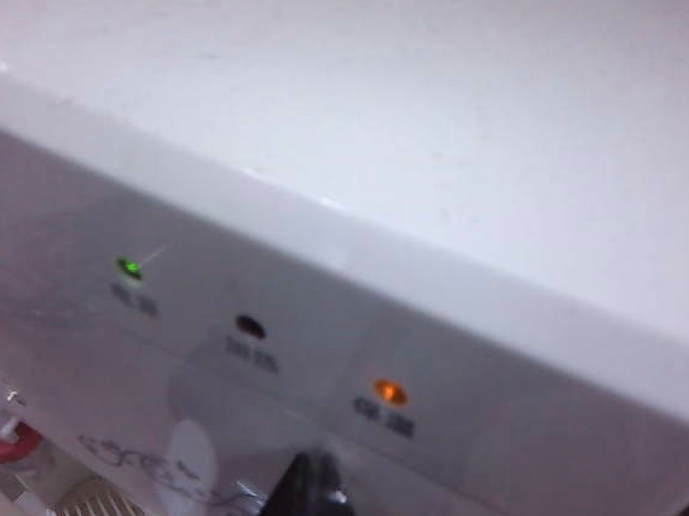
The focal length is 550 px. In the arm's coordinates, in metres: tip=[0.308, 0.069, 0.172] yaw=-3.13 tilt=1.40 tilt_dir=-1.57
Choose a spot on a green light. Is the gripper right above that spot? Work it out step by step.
Green light: pixel (128, 266)
Going straight down, the gripper lands at: (310, 453)
Gap right in the image ≈ -0.032 m
Gap up in the image ≈ 0.018 m
Image right, in the arm's axes = (cos(yaw), sin(yaw)) = (cos(-3.13), sin(-3.13)) = (-1.000, -0.012)
Image up, in the arm's axes = (-sin(yaw), cos(yaw)) = (0.012, -1.000)
Move = gap right × image right + gap up × image up = -0.032 × (-1.000, -0.012) + 0.018 × (0.012, -1.000) = (0.032, -0.018) m
Goal = tip + move = (0.308, 0.069) + (0.032, -0.018) = (0.340, 0.051) m
Length of the move = √(0.032² + (-0.018)²) = 0.037 m
Lined up (within 0.02 m)? 0.037 ≥ 0.02, so no
